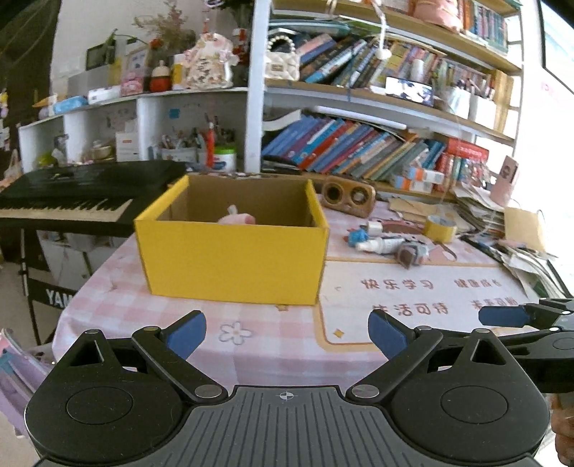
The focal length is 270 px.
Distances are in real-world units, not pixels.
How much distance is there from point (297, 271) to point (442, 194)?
744 mm

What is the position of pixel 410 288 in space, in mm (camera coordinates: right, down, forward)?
(205, 67, 411)

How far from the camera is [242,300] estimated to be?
1.150 feet

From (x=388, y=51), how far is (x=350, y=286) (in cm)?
67.3

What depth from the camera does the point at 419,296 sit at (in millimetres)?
392

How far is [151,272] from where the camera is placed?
0.324 metres

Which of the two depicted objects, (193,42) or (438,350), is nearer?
(438,350)

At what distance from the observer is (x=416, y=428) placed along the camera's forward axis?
0.044 metres

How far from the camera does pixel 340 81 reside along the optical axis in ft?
2.316

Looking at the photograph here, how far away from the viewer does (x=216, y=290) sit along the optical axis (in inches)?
13.40

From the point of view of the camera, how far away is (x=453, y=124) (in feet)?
2.495

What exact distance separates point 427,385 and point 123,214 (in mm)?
652

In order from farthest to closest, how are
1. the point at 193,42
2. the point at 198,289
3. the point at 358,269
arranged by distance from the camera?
the point at 193,42, the point at 358,269, the point at 198,289

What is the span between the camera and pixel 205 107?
36.33 inches

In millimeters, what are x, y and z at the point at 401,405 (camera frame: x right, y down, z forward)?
(27, 38, 52)

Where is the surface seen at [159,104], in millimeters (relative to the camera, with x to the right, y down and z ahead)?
(-492, -545, 829)

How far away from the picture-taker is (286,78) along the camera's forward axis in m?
0.647

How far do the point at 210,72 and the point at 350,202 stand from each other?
0.531m

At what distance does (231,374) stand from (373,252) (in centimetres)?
34.6

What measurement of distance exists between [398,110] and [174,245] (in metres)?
0.833

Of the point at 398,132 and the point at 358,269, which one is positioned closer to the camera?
the point at 358,269

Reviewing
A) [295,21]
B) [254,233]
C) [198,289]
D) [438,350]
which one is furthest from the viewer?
[295,21]

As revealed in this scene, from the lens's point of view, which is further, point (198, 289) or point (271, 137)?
point (271, 137)
